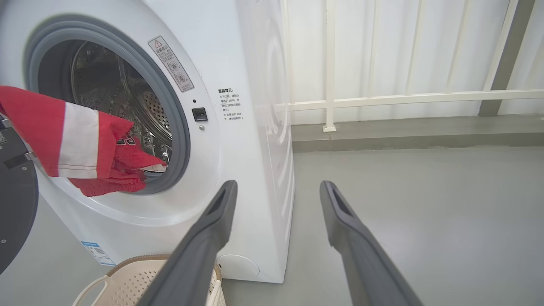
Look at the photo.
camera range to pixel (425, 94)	110 cm
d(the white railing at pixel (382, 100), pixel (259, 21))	102 cm
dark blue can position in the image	not in the image
